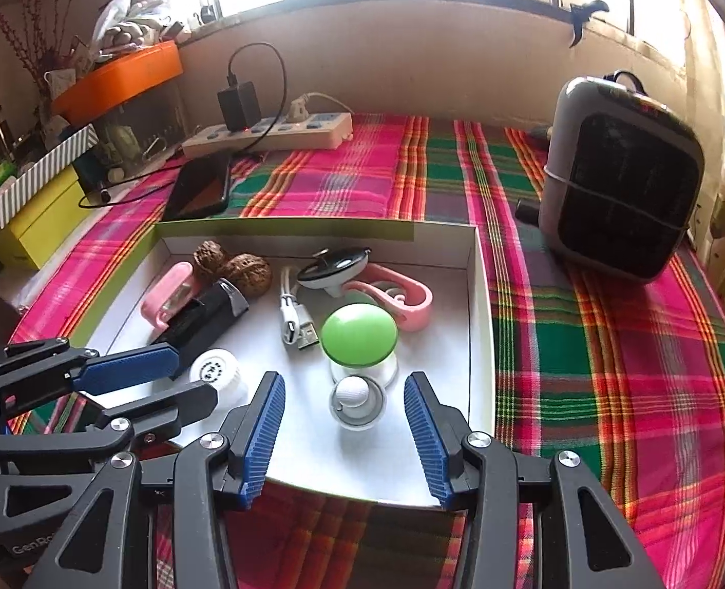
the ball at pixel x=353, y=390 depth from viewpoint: 4.7 in
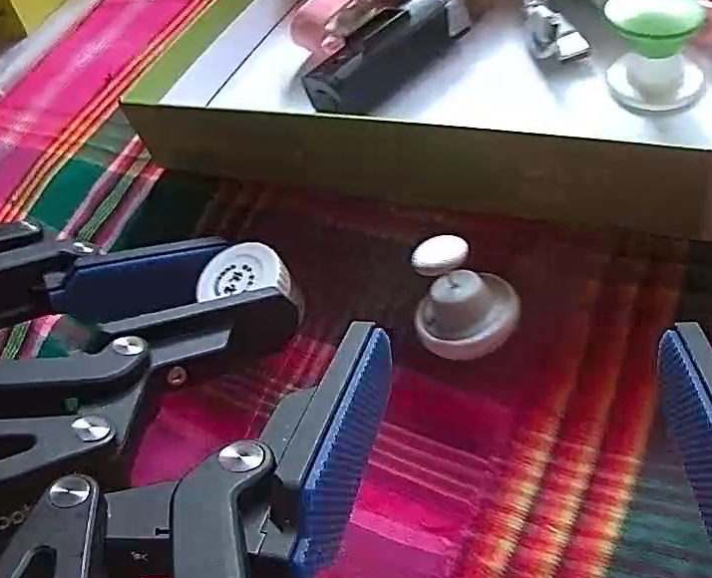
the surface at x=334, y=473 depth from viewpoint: 3.6 in
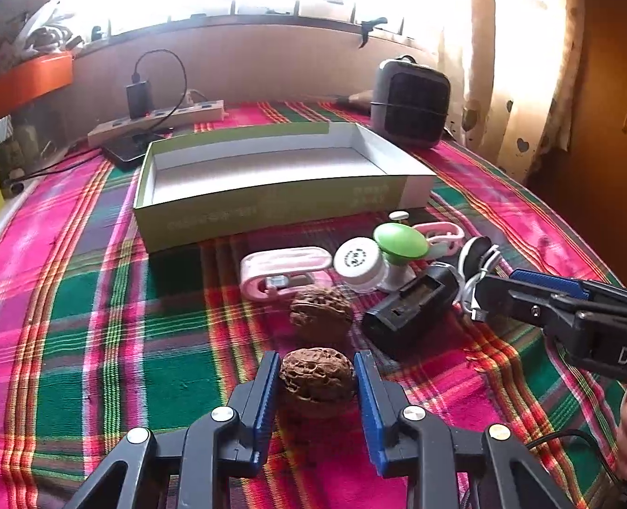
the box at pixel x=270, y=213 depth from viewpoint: 7.7 in
